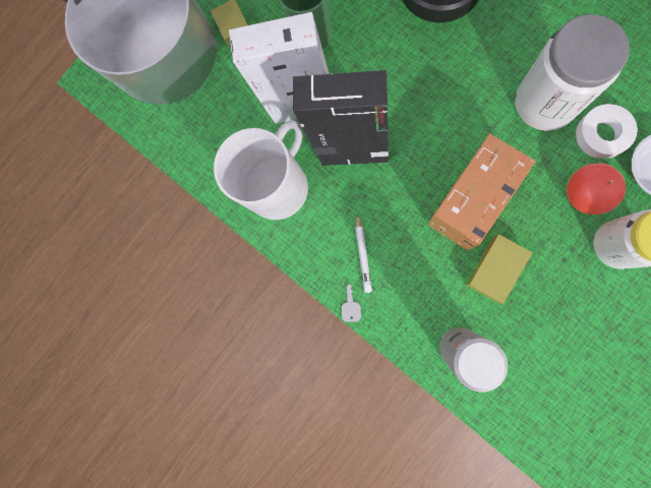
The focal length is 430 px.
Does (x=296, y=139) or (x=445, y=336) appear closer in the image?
(x=445, y=336)

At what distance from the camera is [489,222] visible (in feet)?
1.597

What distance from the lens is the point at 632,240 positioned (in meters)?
0.452

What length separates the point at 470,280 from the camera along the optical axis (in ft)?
1.788

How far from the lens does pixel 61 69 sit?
142.8 cm

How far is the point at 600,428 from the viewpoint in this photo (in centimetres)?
51.6

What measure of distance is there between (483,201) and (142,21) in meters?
0.574

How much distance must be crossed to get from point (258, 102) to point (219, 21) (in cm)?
12.8

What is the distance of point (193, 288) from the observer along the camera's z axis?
128.3cm

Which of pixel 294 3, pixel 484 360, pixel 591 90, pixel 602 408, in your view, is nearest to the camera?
pixel 484 360

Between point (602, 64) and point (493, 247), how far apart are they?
22.9cm

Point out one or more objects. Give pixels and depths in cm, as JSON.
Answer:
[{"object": "can", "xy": [473, 359], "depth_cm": 42.1}, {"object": "jar", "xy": [572, 71], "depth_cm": 43.6}, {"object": "box", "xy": [481, 192], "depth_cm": 49.2}]

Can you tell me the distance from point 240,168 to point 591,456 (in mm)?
578

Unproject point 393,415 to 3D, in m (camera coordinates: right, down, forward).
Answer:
(0.187, 0.470, 1.161)

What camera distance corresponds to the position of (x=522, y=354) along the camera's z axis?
53.8 cm

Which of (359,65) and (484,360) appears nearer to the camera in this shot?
(484,360)

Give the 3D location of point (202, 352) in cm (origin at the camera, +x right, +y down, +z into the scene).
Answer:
(-35.4, 31.5, 125.9)

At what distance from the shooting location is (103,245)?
4.398 feet
